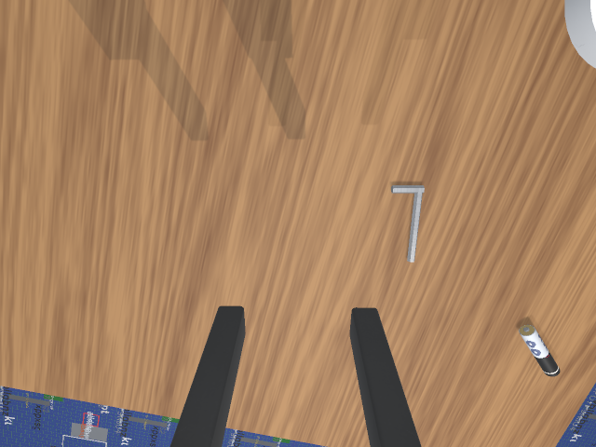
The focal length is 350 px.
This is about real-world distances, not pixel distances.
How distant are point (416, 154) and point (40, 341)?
287 mm

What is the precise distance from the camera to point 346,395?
0.869 feet

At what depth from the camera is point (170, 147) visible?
0.681 feet

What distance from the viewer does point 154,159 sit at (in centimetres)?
20.9

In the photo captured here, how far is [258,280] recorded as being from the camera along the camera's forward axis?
0.235 metres

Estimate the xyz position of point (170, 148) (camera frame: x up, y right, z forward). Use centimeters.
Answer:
(4.5, -7.6, 20.8)

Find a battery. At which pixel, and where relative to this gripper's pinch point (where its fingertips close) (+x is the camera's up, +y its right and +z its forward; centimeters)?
(539, 350), offset (-5.1, 17.1, 10.7)

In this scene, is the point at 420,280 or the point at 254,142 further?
the point at 420,280

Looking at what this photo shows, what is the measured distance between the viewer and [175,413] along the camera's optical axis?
0.266 m

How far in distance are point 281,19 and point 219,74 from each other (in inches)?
1.79

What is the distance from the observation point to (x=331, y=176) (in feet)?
0.705

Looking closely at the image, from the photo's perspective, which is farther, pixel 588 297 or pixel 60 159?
pixel 588 297

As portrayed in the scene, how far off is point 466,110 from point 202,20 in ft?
0.521

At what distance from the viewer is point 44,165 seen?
0.209 meters

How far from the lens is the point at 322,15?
0.189m

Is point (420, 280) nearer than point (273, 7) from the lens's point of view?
No

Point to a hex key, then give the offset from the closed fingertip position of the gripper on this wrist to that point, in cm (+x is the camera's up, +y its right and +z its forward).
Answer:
[415, 214], offset (4.4, 7.5, 8.2)

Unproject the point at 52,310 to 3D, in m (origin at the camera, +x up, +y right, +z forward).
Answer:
(-0.060, -0.169, 0.238)

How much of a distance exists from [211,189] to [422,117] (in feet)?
0.443
